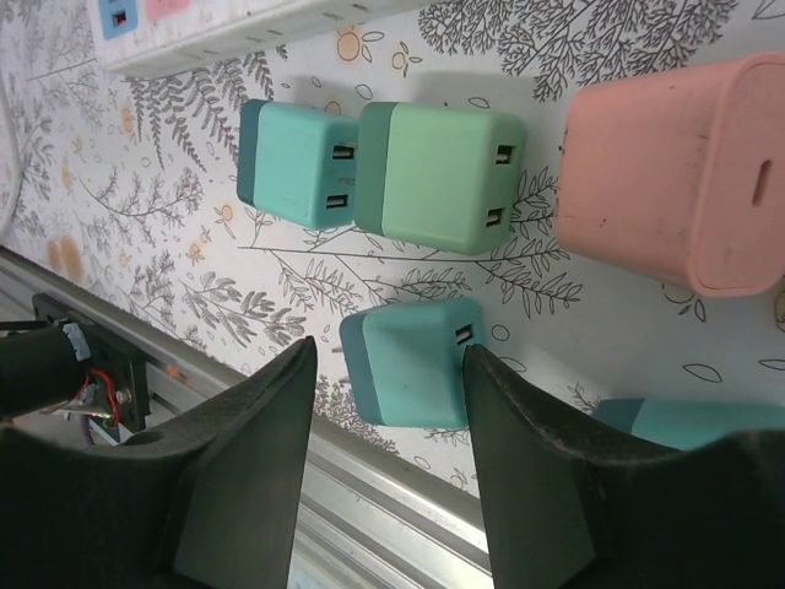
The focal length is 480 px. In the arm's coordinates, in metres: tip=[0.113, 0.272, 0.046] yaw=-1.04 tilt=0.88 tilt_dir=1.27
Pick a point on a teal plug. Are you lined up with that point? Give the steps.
Teal plug: at (411, 363)
Where the gripper would land if it went straight down: (408, 345)
Gap right in the image ≈ 0.001 m
Gap up in the image ≈ -0.006 m
Image right, in the arm's axes = (cos(yaw), sin(yaw)) = (cos(-1.04), sin(-1.04)) = (0.506, -0.862)
Image up, in the arm's axes = (-sin(yaw), cos(yaw)) = (0.862, 0.506)
Move = gap right × image right + gap up × image up = 0.001 × (0.506, -0.862) + (-0.006) × (0.862, 0.506) = (-0.005, -0.004) m
New position = tip + move = (0.113, 0.272) + (-0.005, -0.004) = (0.108, 0.268) m
Distance to move = √((-0.005)² + (-0.004)²) = 0.006 m
Lined up (within 0.02 m)? 0.006 < 0.02, so yes
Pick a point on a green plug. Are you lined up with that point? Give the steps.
Green plug: at (448, 172)
Where the gripper would land if it went straight down: (408, 345)
Gap right in the image ≈ 0.014 m
Gap up in the image ≈ 0.055 m
Image right, in the arm's axes = (cos(yaw), sin(yaw)) = (cos(-1.04), sin(-1.04)) = (0.506, -0.862)
Image up, in the arm's axes = (-sin(yaw), cos(yaw)) = (0.862, 0.506)
Move = gap right × image right + gap up × image up = 0.014 × (0.506, -0.862) + 0.055 × (0.862, 0.506) = (0.054, 0.016) m
New position = tip + move = (0.113, 0.272) + (0.054, 0.016) = (0.167, 0.288) m
Distance to move = √(0.054² + 0.016²) = 0.056 m
Lined up (within 0.02 m)? 0.056 ≥ 0.02, so no
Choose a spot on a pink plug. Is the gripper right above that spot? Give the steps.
Pink plug: at (687, 172)
Where the gripper would land if it went straight down: (408, 345)
Gap right in the image ≈ 0.074 m
Gap up in the image ≈ 0.056 m
Image right, in the arm's axes = (cos(yaw), sin(yaw)) = (cos(-1.04), sin(-1.04)) = (0.506, -0.862)
Image up, in the arm's axes = (-sin(yaw), cos(yaw)) = (0.862, 0.506)
Move = gap right × image right + gap up × image up = 0.074 × (0.506, -0.862) + 0.056 × (0.862, 0.506) = (0.086, -0.035) m
New position = tip + move = (0.113, 0.272) + (0.086, -0.035) = (0.199, 0.237) m
Distance to move = √(0.086² + (-0.035)²) = 0.093 m
Lined up (within 0.02 m)? 0.093 ≥ 0.02, so no
